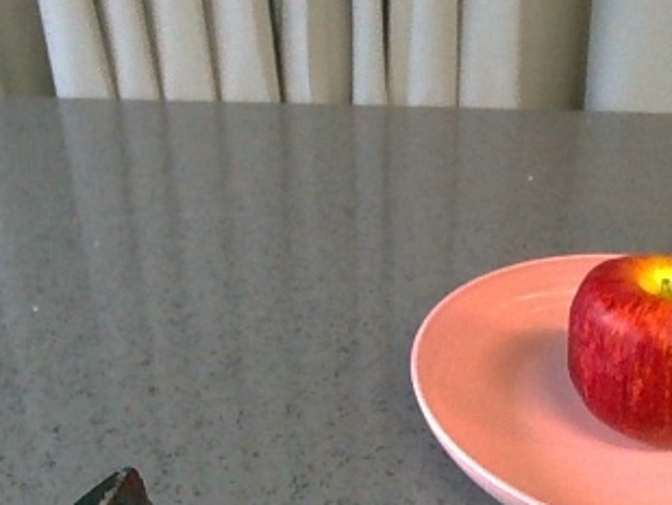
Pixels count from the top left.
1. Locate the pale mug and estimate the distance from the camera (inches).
No pale mug in view, so I can't say.
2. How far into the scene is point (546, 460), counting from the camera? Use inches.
12.6 inches.
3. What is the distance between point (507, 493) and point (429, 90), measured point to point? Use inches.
19.3 inches.
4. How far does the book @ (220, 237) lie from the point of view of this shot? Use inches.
This image doesn't seem to have a book in it.
